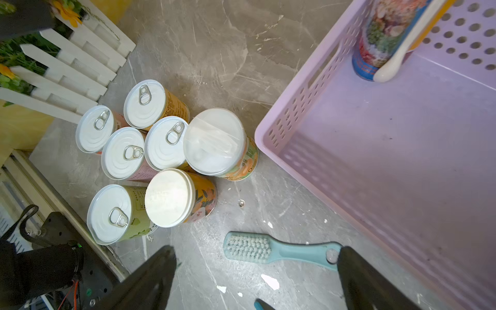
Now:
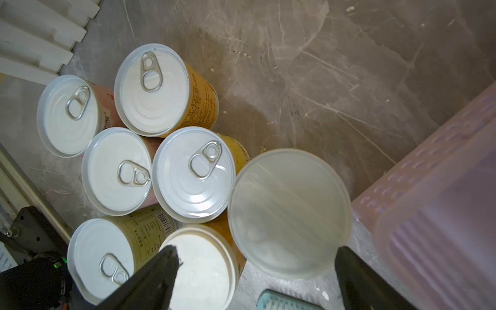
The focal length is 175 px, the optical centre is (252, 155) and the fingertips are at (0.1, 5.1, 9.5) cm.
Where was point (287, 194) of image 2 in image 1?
[212, 129]
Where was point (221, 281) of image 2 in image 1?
[183, 193]
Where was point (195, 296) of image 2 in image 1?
[168, 208]
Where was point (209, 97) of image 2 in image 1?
[181, 107]
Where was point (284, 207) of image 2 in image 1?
[210, 135]
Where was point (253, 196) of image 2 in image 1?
[195, 134]
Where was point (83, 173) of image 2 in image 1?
[102, 158]
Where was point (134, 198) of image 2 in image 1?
[133, 167]
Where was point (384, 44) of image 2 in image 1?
[280, 62]
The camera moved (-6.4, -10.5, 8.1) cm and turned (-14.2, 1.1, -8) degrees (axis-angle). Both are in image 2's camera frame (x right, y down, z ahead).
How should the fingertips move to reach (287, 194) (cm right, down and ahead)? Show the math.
Match in image 1: (212, 129)
Lens distortion: small
Without the rotation = (212, 129) rotated by (14.2, -1.1, 8) degrees = (213, 76)
Disparity in y = 76 − 194 = -118 px
Pixels from centre = 76 − 155 = -79 px
Depth = (focal length × move down − pixels from centre × move ahead) / disparity = (175 × (-10.5) − (-79) × 8.1) / (-118) = (-1837.5 − (-639.9)) / (-118) = -1197.6 / (-118) = 10.1 cm
Right of the camera ≈ 2.0 cm
Down from the camera ≈ 2.1 cm
Offset = (right, down, depth) − fingertips = (2.0, 2.1, 10.1) − (0.1, 5.1, 9.5) = (1.9, -3.0, 0.6) cm
Would the fingertips close on that exact spot? no
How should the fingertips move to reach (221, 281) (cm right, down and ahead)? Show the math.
Match in image 1: (183, 193)
Lens distortion: small
Without the rotation = (183, 193) rotated by (14.2, -1.1, 8) degrees = (179, 139)
Disparity in y = 139 − 281 = -142 px
Pixels from centre = 139 − 155 = -16 px
Depth = (focal length × move down − pixels from centre × move ahead) / disparity = (175 × (-10.5) − (-16) × 8.1) / (-142) = (-1837.5 − (-129.6)) / (-142) = -1707.9 / (-142) = 12.0 cm
Right of the camera ≈ -2.1 cm
Down from the camera ≈ 8.1 cm
Offset = (right, down, depth) − fingertips = (-2.1, 8.1, 12.0) − (0.1, 5.1, 9.5) = (-2.2, 3.0, 2.5) cm
Would the fingertips close on that exact spot? no
